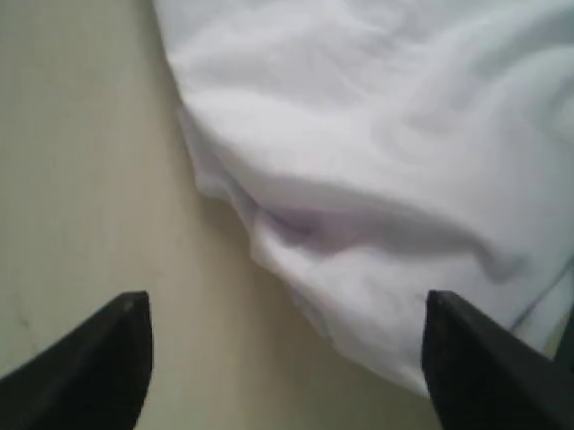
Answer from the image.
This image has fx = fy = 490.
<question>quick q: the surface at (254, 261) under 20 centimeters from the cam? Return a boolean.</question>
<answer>false</answer>
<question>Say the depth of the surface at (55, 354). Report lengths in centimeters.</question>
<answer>roughly 8.8 centimeters</answer>
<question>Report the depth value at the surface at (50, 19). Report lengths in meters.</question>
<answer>roughly 0.314 meters</answer>
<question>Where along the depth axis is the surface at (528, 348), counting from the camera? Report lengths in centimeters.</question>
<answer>roughly 9.0 centimeters</answer>
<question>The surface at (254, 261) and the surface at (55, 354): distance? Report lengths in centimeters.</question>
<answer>roughly 24.7 centimeters</answer>
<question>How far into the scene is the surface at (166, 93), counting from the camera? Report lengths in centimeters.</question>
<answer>roughly 31.4 centimeters</answer>
